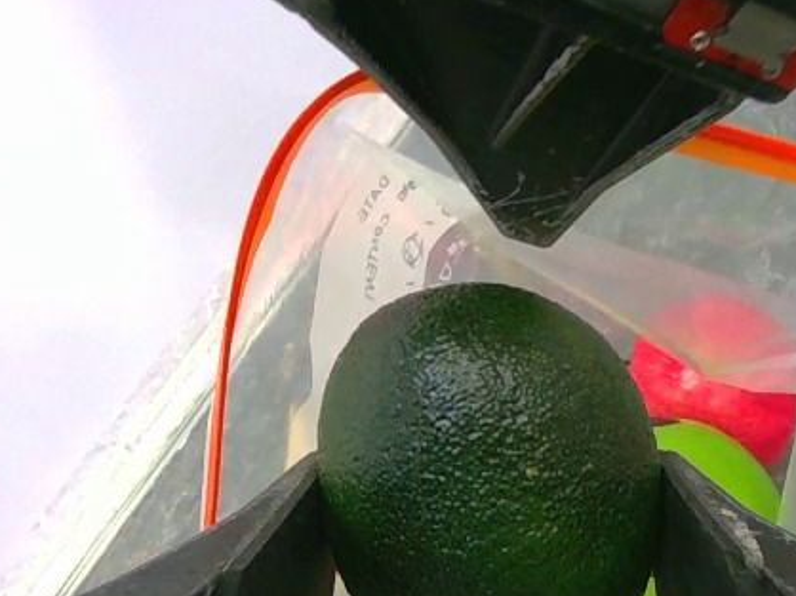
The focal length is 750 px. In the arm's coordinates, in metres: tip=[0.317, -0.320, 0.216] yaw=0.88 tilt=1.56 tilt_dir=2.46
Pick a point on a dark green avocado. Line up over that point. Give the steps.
Dark green avocado: at (486, 488)
Going straight down, the gripper lands at: (496, 467)
Gap right in the picture ~ 0.013 m
Gap up in the picture ~ -0.022 m
Picture right, in the arm's axes = (cos(yaw), sin(yaw)) = (cos(0.88), sin(0.88)) = (0.637, 0.771)
Picture up, in the arm's axes = (-sin(yaw), cos(yaw)) = (-0.771, 0.637)
Move = gap right * picture right + gap up * picture up = 0.013 * (0.637, 0.771) + (-0.022) * (-0.771, 0.637) = (0.025, -0.004) m
New position = tip + move = (0.317, -0.320) + (0.025, -0.004) = (0.342, -0.324) m
Distance to move = sqrt(0.025**2 + (-0.004)**2) = 0.025 m
Lined up already (within 0.02 m)? 0.025 >= 0.02, so no
